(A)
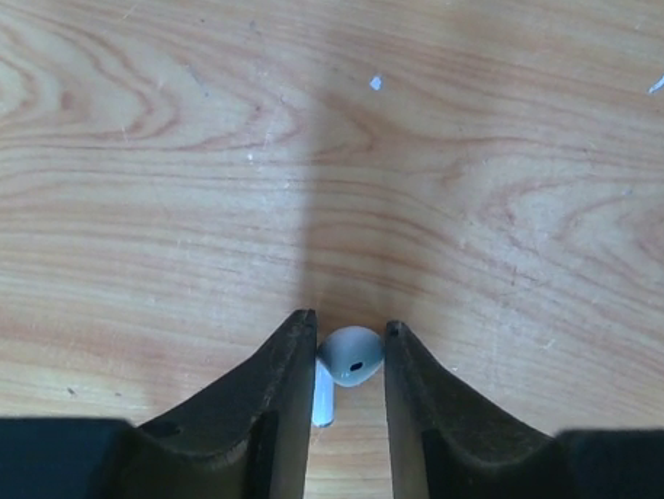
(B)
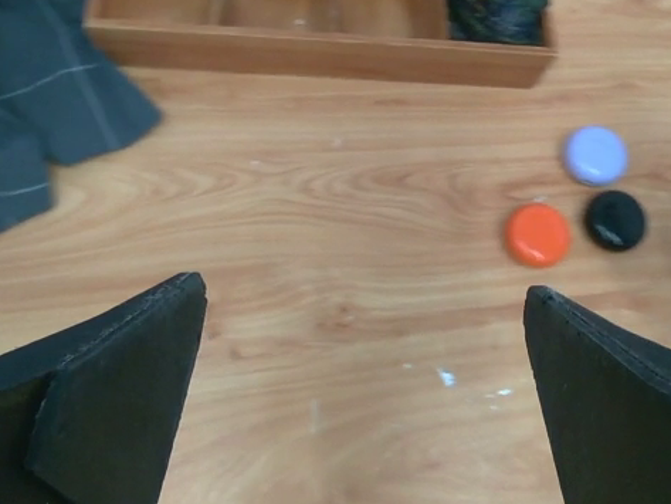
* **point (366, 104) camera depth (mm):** 436
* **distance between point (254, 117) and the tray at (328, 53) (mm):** 74
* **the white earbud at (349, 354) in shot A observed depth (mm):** 148
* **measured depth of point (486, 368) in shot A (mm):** 152
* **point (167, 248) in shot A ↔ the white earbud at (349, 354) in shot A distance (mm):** 55
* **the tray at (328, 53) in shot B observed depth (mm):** 409
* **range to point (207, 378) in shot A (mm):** 162
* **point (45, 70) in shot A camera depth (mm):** 137
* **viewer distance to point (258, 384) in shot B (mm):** 371
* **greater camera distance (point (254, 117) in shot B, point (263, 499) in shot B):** point (254, 117) in shot B
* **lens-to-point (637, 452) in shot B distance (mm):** 85
